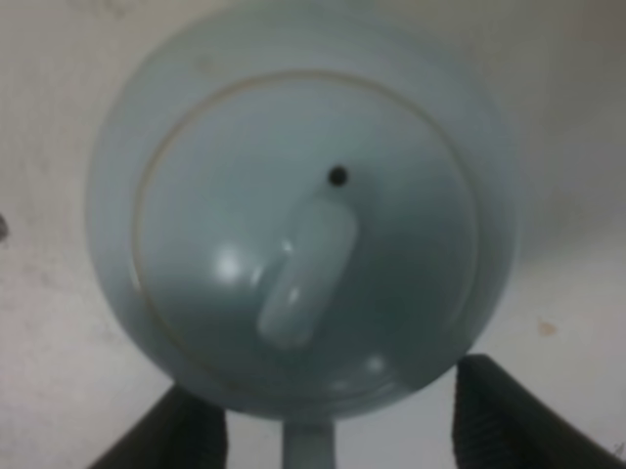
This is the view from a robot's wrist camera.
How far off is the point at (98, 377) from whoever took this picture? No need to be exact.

The point at (98, 377) sits about 0.18 meters away.

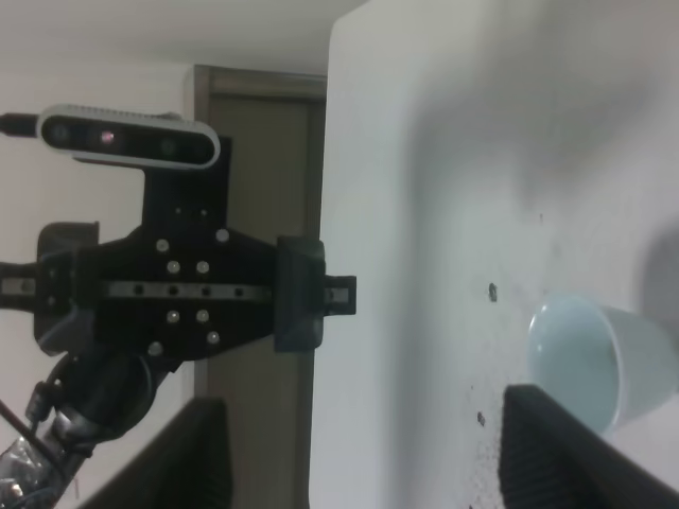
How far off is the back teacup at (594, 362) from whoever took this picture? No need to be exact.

The back teacup at (594, 362) sits about 0.26 meters away.

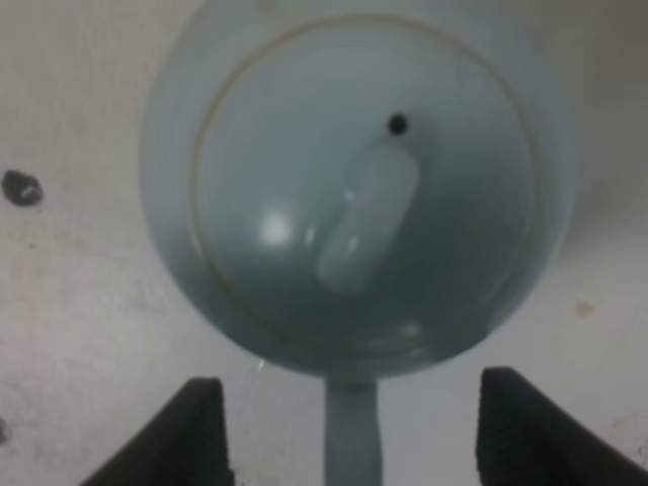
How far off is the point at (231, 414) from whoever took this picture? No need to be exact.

The point at (231, 414) sits about 0.19 meters away.

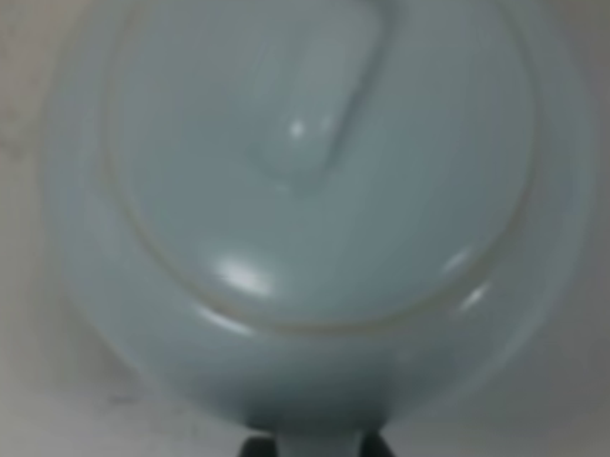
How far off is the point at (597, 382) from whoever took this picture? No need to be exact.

The point at (597, 382) sits about 0.18 meters away.

